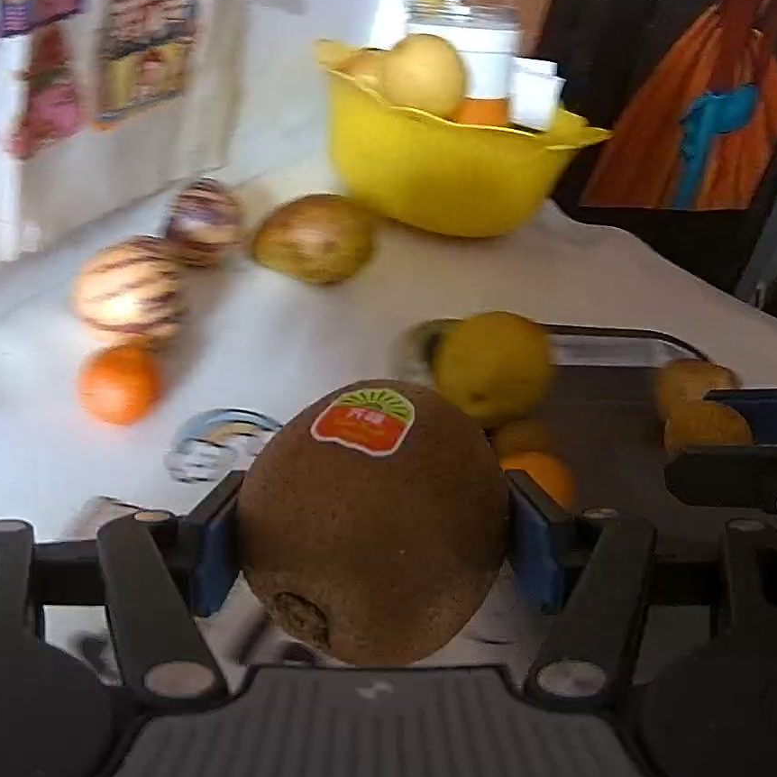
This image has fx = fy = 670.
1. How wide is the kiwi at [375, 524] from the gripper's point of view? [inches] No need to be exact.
2 inches
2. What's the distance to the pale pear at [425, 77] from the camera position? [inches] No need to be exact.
15 inches
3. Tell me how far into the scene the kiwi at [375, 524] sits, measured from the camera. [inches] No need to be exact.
4 inches
